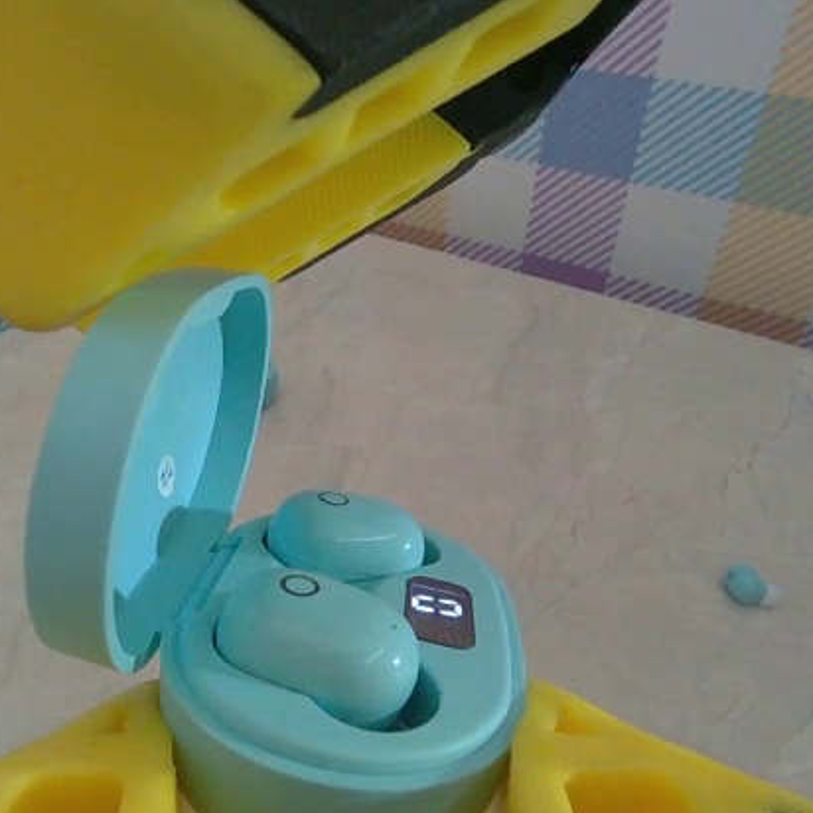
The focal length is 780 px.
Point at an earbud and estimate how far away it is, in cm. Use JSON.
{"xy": [306, 634], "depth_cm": 7.5}
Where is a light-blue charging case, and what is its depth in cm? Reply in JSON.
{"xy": [137, 559], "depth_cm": 9.2}
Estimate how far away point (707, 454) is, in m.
0.497
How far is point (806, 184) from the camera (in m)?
0.624
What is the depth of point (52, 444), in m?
0.062
